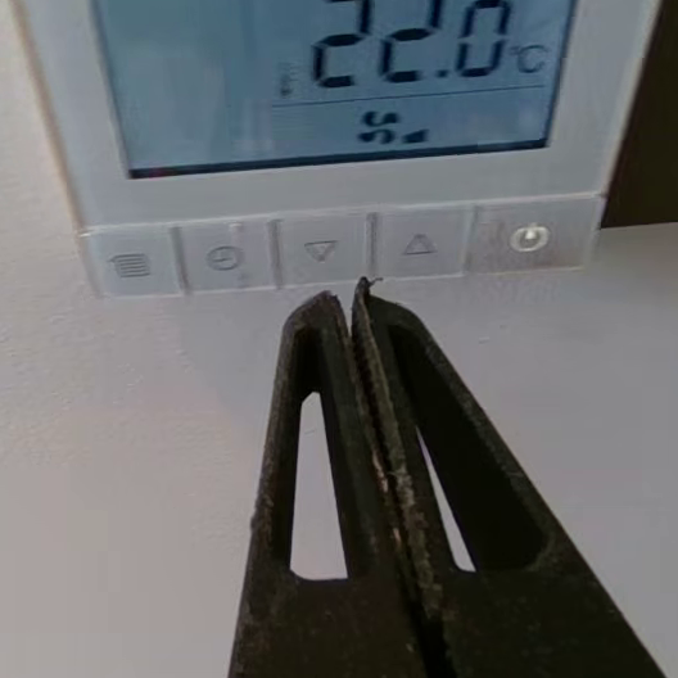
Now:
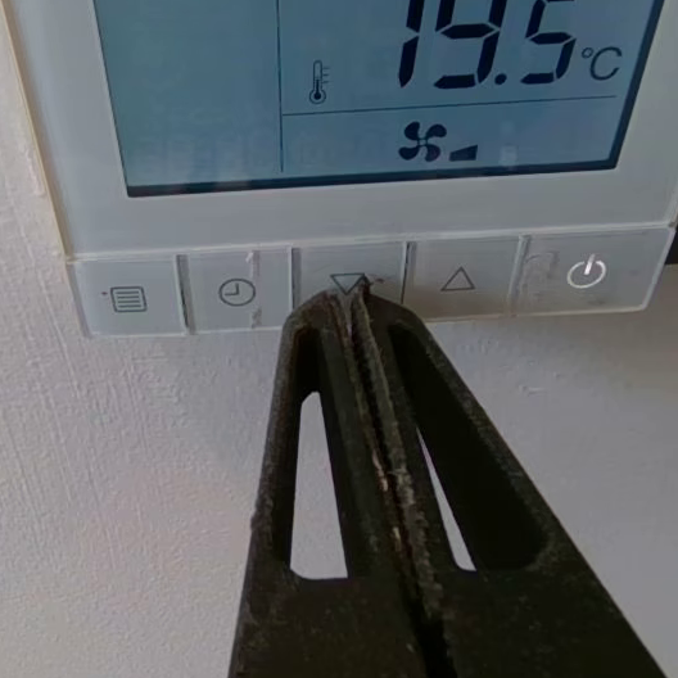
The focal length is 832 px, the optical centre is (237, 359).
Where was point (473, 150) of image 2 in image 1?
[423, 134]
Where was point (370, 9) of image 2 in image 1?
[325, 21]
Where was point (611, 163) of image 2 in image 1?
[544, 143]
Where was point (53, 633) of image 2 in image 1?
[78, 561]
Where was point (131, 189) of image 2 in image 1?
[132, 171]
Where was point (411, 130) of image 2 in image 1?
[368, 118]
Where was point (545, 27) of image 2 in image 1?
[477, 30]
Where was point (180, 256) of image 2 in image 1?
[175, 227]
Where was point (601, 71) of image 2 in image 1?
[529, 65]
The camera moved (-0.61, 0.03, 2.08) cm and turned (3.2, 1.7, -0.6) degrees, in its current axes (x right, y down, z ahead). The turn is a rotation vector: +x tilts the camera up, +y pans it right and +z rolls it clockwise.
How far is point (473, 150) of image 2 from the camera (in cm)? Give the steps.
In image 1: (423, 134)
Lens distortion: small
Corrected for the turn = (423, 134) rotated by (-3.2, -1.7, 0.6) degrees = (397, 186)
Disparity in x = 397 - 473 = -76 px
Pixels from centre = 397 - 237 = 160 px
Depth = (focal length * move right - pixels from centre * move ahead) / disparity = (832 * (-0.61) - 160 * 2.08) / (-76) = (-507.52 - 332.8) / (-76) = -840.32 / (-76) = 11.1 cm
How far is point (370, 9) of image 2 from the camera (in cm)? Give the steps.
In image 1: (325, 21)
Lens distortion: small
Corrected for the turn = (325, 21) rotated by (-3.2, -1.7, 0.6) degrees = (302, 76)
Disparity in x = 302 - 370 = -68 px
Pixels from centre = 302 - 237 = 65 px
Depth = (focal length * move right - pixels from centre * move ahead) / disparity = (832 * (-0.61) - 65 * 2.08) / (-68) = (-507.52 - 135.2) / (-68) = -642.72 / (-68) = 9.5 cm
